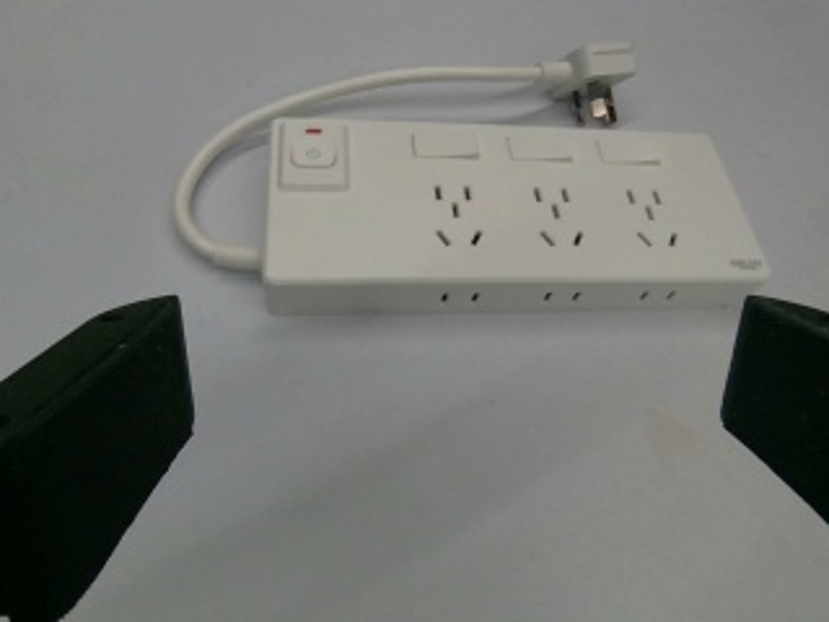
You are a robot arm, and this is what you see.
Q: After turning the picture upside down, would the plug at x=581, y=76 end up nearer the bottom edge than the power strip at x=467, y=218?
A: Yes.
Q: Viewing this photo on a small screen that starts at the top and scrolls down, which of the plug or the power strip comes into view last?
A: The power strip.
